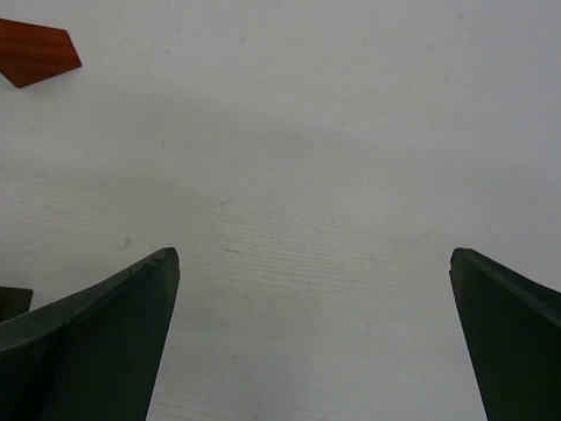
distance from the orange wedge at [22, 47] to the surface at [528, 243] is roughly 0.345 meters
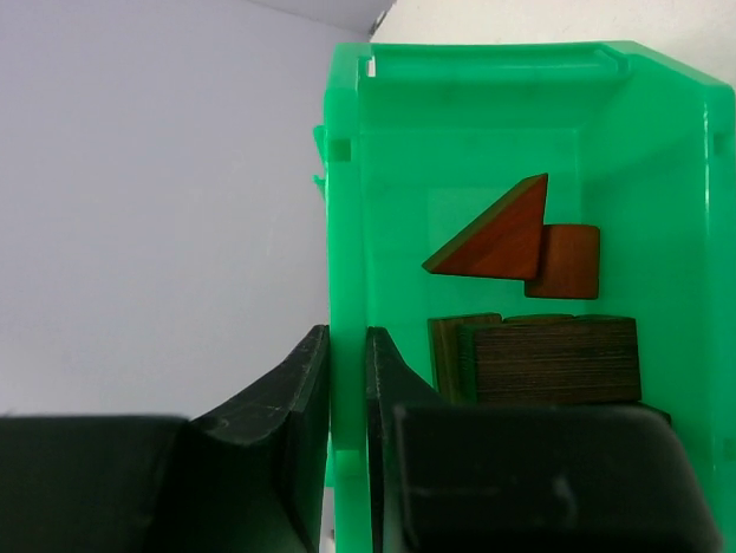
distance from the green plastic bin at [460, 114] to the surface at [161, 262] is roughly 0.480 meters
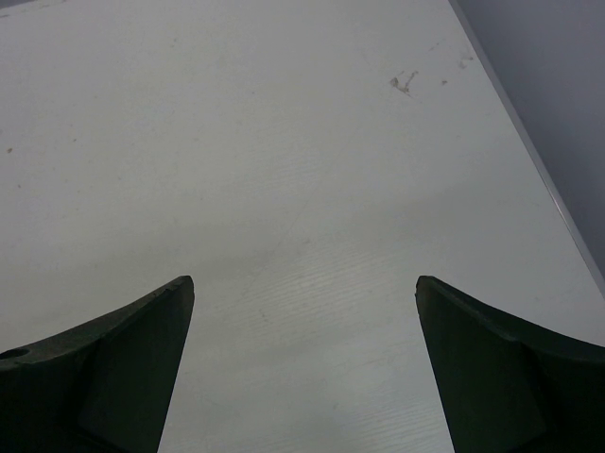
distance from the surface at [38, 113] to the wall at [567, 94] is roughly 0.576 meters
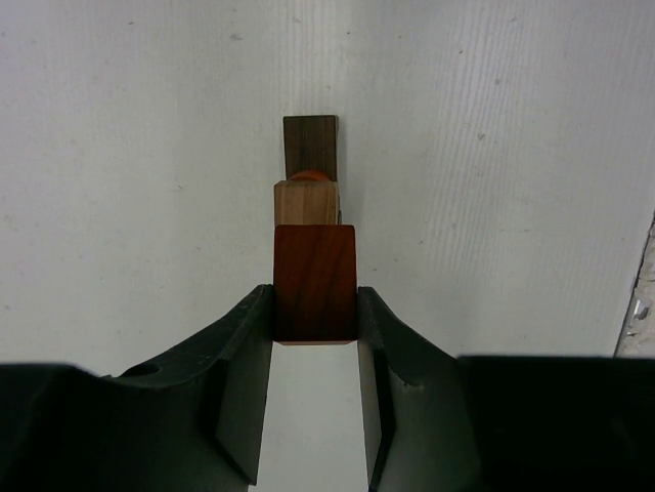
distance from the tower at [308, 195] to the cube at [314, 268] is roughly 0.055 meters
